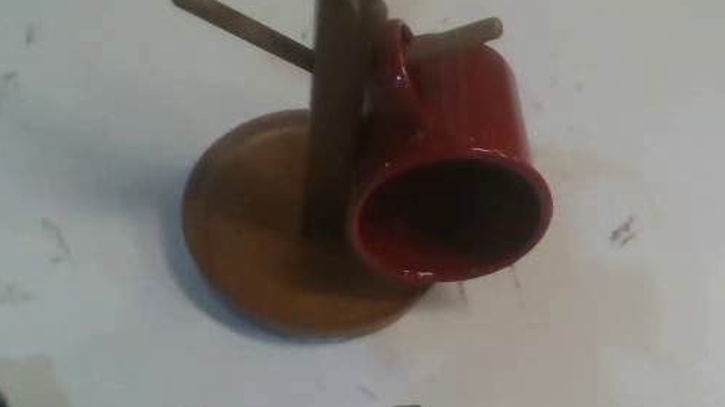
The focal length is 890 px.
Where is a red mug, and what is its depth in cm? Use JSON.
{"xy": [450, 199], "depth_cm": 48.0}
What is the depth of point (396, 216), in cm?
46.6
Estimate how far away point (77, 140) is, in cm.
50.6
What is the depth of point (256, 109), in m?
0.540
